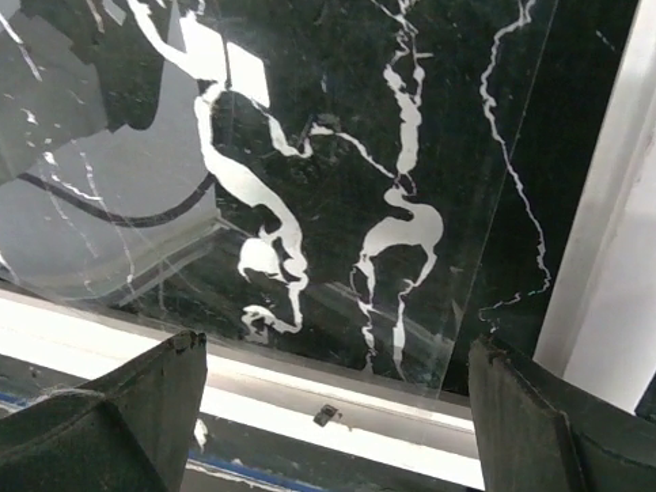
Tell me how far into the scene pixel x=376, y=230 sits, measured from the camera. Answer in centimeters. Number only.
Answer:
15.4
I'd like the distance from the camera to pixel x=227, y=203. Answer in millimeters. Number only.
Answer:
167
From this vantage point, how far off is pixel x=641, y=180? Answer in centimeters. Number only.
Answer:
9.2
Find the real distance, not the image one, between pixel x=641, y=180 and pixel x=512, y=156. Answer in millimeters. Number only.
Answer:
36
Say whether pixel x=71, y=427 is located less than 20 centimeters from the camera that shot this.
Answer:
Yes
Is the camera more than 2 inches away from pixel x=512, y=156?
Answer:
Yes
